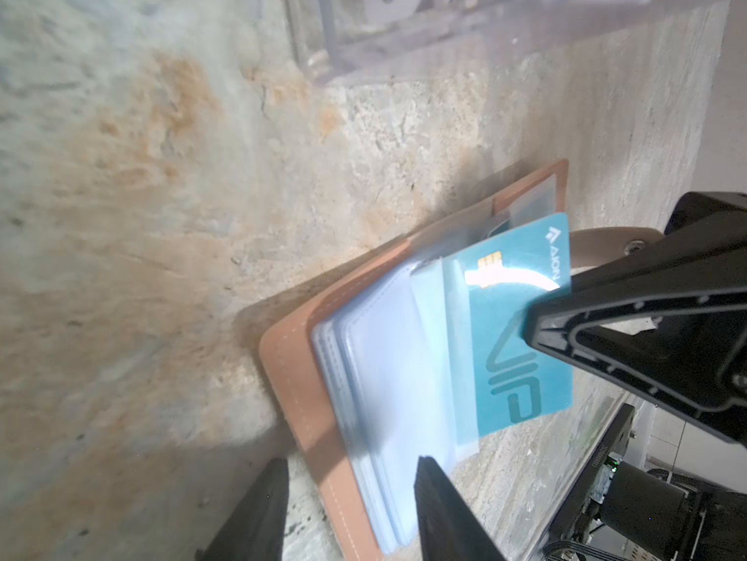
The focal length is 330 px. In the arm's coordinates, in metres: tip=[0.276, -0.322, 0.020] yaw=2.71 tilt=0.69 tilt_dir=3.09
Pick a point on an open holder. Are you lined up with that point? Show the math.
Open holder: pixel (295, 379)
Where the gripper would land, going straight down: (326, 449)
Error right in the picture ≈ -0.011 m
Error up in the picture ≈ 0.026 m
Picture right, in the arm's axes = (cos(yaw), sin(yaw)) = (cos(2.71), sin(2.71)) = (-0.908, 0.418)
Picture up, in the arm's axes = (-sin(yaw), cos(yaw)) = (-0.418, -0.908)
Move = error right × picture right + error up × picture up = -0.011 × (-0.908, 0.418) + 0.026 × (-0.418, -0.908) = (-0.001, -0.028) m
New position = tip + move = (0.276, -0.322) + (-0.001, -0.028) = (0.275, -0.350) m
Length of the move = √((-0.001)² + (-0.028)²) = 0.028 m
Lined up (within 0.02 m)? 0.028 ≥ 0.02, so no
